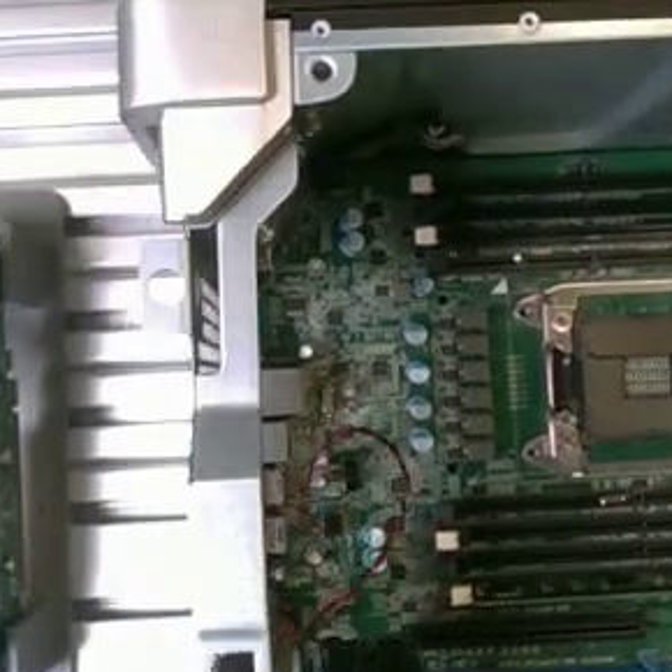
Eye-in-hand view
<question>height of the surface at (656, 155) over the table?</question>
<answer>around 2.2 cm</answer>
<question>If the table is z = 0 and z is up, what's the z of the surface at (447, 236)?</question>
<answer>around 2.3 cm</answer>
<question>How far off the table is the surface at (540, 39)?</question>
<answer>around 16.9 cm</answer>
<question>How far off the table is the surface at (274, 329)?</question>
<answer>around 1.8 cm</answer>
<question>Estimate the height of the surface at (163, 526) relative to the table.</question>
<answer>around 0.0 cm</answer>
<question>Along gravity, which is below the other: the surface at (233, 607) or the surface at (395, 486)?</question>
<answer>the surface at (395, 486)</answer>
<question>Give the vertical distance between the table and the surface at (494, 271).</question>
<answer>around 2.0 cm</answer>
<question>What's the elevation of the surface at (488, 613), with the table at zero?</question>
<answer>around 1.8 cm</answer>
